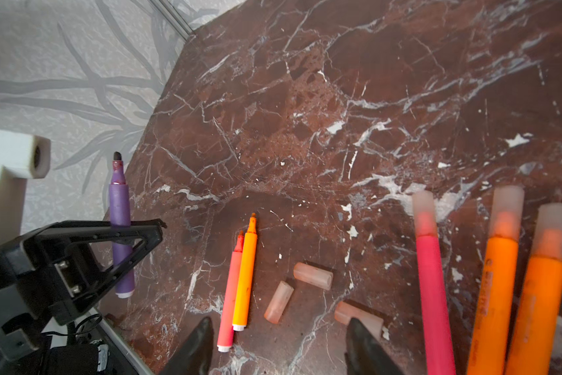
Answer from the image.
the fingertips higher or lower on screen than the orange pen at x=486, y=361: higher
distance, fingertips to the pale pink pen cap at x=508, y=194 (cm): 18.4
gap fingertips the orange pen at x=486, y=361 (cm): 14.0
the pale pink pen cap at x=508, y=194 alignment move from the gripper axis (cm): right: 16.6, up: 2.0
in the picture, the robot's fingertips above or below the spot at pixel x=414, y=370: above
